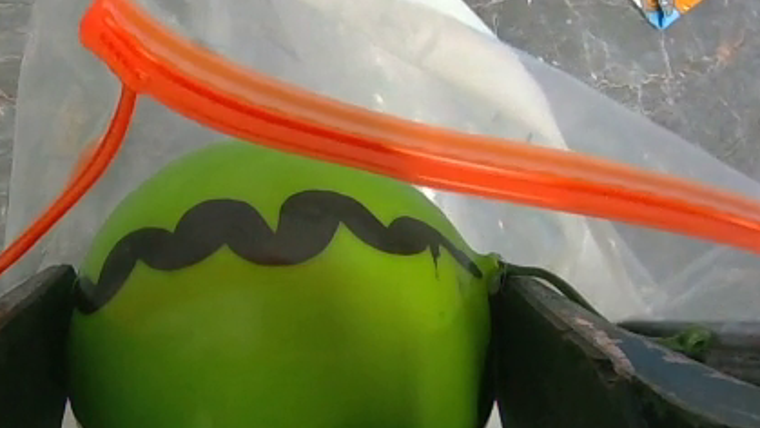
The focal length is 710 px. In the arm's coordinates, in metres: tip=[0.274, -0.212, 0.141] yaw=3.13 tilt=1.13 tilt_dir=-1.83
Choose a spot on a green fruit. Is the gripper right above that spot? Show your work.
Green fruit: at (283, 318)
Spot straight below the gripper: (281, 282)
Offset right in the picture: about -0.019 m
Offset up in the picture: about -0.008 m
Picture right, in the arm's axes = (cos(yaw), sin(yaw)) = (cos(3.13), sin(3.13)) = (-1.000, 0.012)
Picture up, in the arm's axes = (-sin(yaw), cos(yaw)) = (-0.012, -1.000)
Move = offset right * picture right + offset up * picture up = -0.019 * (-1.000, 0.012) + (-0.008) * (-0.012, -1.000) = (0.019, 0.008) m
New position = tip + move = (0.274, -0.212) + (0.019, 0.008) = (0.293, -0.204) m
Length of the move = sqrt(0.019^2 + 0.008^2) = 0.021 m
Lined up (within 0.02 m)? 0.021 >= 0.02, so no
